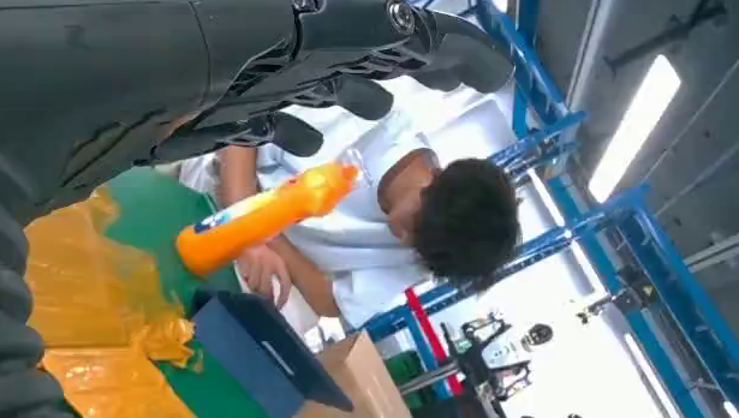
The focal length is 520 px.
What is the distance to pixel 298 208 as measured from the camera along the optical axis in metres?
0.755

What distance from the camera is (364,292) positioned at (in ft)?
3.791

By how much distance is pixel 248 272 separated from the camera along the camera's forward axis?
90.4 cm

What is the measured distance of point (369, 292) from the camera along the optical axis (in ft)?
3.791

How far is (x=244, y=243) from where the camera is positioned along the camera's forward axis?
768 mm
